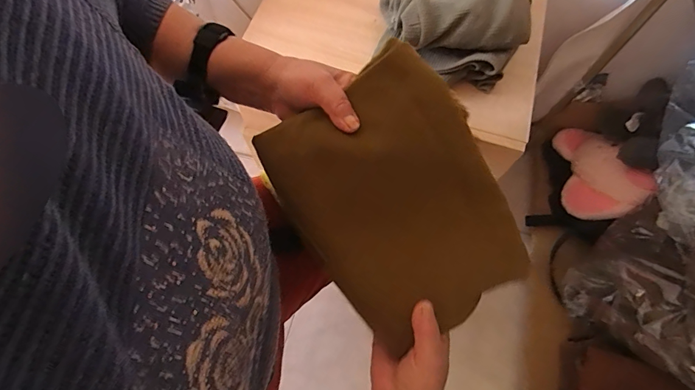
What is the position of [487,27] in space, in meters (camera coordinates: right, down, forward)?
(0.183, -0.219, 0.510)

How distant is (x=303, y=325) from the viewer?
2.765ft

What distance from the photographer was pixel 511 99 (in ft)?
1.952

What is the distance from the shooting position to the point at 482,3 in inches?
20.36

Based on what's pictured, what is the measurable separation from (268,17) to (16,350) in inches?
25.36

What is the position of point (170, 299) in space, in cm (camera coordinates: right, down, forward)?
(-9.7, 5.7, 21.3)

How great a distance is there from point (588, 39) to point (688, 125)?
25.0cm

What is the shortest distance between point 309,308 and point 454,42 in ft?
1.980

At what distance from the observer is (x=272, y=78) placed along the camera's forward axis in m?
0.373

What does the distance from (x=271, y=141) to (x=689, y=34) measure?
2.446 ft

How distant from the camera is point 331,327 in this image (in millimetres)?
839

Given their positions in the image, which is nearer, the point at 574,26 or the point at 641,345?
the point at 641,345

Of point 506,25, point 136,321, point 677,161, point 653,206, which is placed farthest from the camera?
point 653,206

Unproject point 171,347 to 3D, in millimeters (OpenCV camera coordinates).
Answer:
(-92, 79, 203)

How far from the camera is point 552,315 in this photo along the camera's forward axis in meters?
0.791

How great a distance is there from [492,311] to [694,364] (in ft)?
1.153

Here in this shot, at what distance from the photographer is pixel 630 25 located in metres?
0.703

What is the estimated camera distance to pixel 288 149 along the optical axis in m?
0.370

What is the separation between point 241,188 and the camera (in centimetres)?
29.2

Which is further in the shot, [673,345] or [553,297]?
[553,297]

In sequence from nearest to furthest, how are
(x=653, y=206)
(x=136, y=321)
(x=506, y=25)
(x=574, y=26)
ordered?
(x=136, y=321), (x=506, y=25), (x=653, y=206), (x=574, y=26)

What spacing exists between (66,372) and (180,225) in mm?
98

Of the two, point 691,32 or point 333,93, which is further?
point 691,32
